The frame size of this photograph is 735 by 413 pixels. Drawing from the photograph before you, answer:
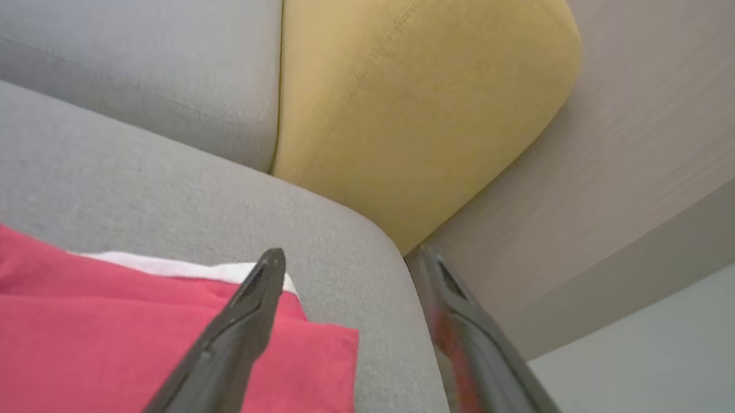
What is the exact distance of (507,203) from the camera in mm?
524

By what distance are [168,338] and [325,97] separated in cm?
36.1

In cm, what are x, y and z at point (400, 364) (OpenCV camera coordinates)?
(3.1, 14.8, 30.2)

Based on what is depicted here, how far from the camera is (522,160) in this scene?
524 mm

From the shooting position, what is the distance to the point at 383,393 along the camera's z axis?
0.266 meters

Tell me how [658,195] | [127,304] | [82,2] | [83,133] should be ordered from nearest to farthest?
[127,304], [83,133], [658,195], [82,2]

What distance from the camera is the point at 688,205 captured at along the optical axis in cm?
35.1

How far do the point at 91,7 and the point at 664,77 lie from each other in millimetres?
732

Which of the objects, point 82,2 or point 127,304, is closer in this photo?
point 127,304

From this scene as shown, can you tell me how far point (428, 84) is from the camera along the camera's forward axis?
397 millimetres

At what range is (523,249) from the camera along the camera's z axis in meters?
0.483

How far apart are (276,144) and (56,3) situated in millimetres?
330

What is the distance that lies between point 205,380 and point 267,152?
49.1 cm

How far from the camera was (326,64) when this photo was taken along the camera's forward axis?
1.562 ft

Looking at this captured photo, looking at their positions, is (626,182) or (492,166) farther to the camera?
(492,166)

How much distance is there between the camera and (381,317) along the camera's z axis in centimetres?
33.5

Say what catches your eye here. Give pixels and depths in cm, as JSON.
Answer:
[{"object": "grey seat cushion", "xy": [84, 164], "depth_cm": 25.6}, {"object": "yellow backrest", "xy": [412, 82], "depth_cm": 39.5}, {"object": "beige wall panel", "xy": [655, 129], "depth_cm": 39.6}, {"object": "garment", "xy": [118, 359], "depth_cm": 14.9}]

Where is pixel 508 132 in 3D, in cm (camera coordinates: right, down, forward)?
(18.7, -9.7, 45.9)
